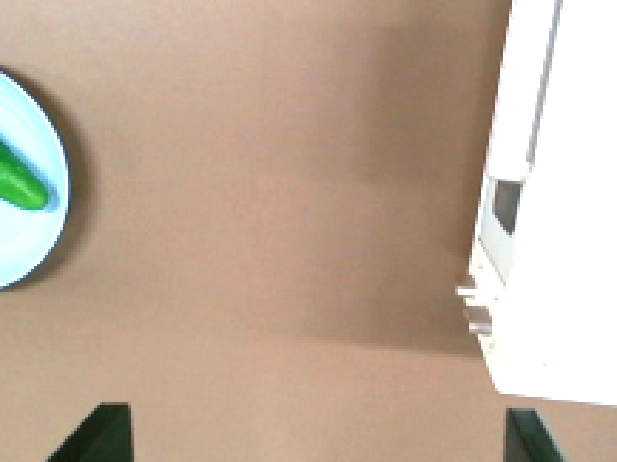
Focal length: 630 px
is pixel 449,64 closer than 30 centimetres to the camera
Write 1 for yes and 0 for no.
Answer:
0
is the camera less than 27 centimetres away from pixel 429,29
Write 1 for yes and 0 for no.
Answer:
0
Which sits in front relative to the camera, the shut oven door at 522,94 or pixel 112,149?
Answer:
shut oven door at 522,94
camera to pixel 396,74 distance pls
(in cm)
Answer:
56.9
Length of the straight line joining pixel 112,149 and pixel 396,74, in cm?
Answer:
27.5
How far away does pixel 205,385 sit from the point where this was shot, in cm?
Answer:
66.9
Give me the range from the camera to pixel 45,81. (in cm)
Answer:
59.7
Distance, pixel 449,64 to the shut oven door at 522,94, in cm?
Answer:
19.5
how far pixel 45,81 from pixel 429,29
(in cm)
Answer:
35.5
